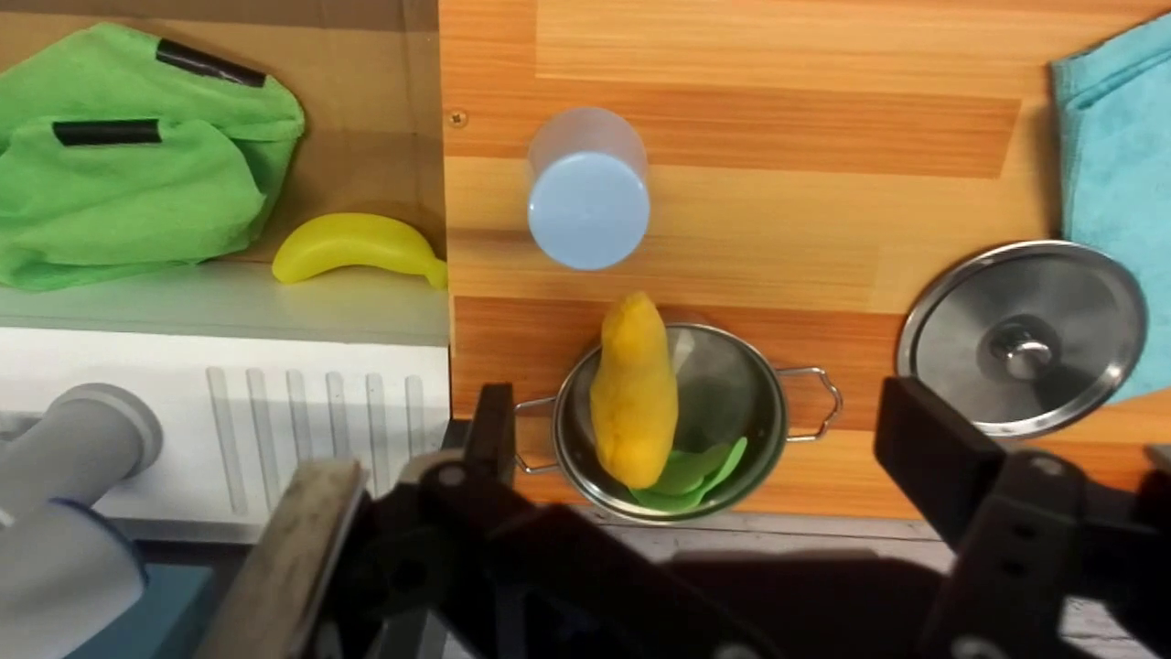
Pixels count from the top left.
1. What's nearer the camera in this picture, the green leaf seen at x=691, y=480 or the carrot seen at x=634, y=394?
the carrot
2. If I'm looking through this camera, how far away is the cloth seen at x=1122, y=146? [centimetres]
26 centimetres
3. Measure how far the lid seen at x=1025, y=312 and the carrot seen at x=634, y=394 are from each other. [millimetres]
177 millimetres
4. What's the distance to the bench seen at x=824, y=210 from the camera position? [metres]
0.28 metres
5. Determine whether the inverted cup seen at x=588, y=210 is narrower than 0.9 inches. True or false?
false
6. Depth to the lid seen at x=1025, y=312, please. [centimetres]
29 centimetres
